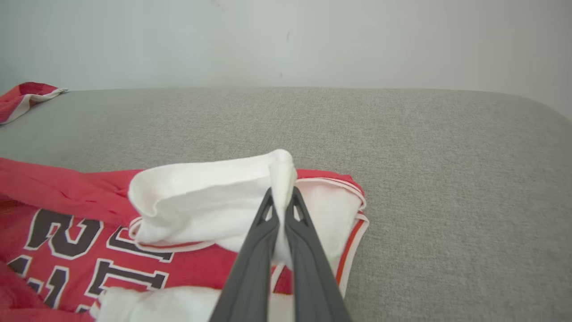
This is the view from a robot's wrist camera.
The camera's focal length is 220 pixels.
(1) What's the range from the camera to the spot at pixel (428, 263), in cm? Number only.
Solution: 14.7
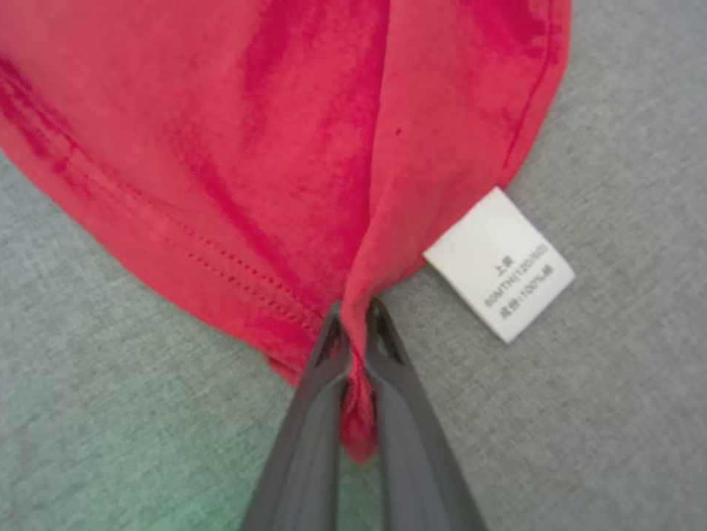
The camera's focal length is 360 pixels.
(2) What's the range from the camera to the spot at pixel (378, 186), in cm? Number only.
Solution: 9.2
